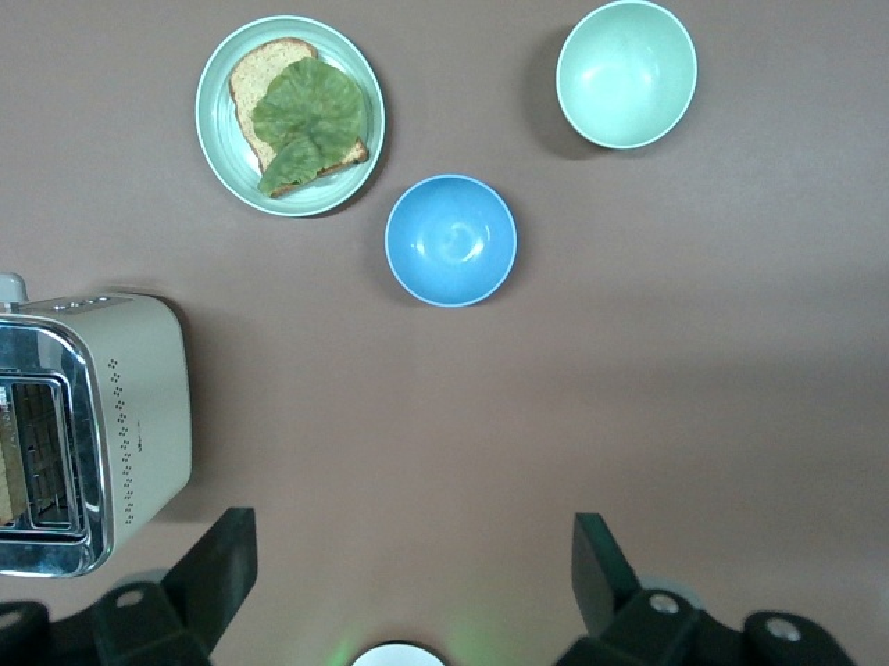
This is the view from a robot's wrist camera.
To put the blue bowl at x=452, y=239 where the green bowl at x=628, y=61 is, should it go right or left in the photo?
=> Right
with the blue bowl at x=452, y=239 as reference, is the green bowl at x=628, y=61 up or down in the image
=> Up
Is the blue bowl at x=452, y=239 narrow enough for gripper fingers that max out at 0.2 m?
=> Yes
